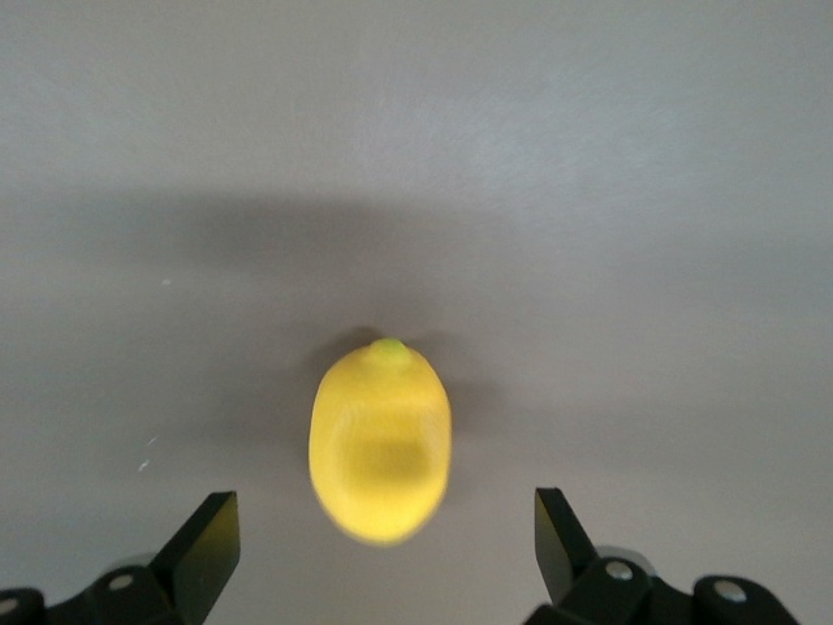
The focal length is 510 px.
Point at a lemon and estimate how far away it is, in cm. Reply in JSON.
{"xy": [380, 430], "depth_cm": 19.7}
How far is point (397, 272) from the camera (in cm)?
23.4
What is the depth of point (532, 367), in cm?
24.6
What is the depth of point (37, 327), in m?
0.242
